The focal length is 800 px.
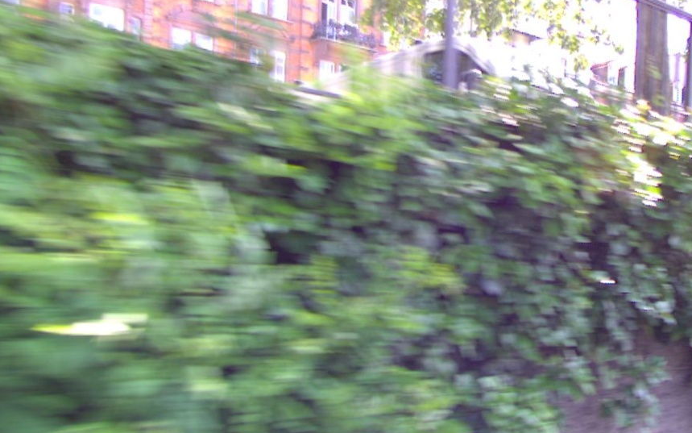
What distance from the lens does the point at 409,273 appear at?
253 cm

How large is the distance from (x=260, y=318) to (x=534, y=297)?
128 centimetres

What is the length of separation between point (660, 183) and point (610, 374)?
97 cm

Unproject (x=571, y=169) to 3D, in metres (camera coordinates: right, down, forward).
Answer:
(0.85, -0.17, 2.96)

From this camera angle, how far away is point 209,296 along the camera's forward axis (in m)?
2.15

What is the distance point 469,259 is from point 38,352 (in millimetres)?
1483

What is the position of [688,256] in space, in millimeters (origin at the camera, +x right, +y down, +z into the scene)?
(1662, 181, 3712)

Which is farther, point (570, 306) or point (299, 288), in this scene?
point (570, 306)

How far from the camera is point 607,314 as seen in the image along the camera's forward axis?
11.6 ft

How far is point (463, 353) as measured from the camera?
3.05 meters

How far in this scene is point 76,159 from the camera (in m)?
2.38

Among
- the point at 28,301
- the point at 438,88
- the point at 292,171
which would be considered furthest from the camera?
the point at 438,88

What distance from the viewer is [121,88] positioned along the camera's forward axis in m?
2.61

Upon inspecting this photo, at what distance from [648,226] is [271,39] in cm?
197

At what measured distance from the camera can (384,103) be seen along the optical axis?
2.85m

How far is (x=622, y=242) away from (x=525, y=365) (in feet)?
2.48

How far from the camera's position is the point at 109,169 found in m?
2.47

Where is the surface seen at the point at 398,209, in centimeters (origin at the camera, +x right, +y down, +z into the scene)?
(18, -2, 270)

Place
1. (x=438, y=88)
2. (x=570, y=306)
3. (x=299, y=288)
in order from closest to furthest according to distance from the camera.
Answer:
(x=299, y=288) → (x=570, y=306) → (x=438, y=88)

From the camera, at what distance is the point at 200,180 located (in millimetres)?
2441

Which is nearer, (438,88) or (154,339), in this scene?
(154,339)

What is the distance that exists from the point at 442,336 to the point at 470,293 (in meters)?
0.28

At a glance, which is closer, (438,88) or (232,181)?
(232,181)
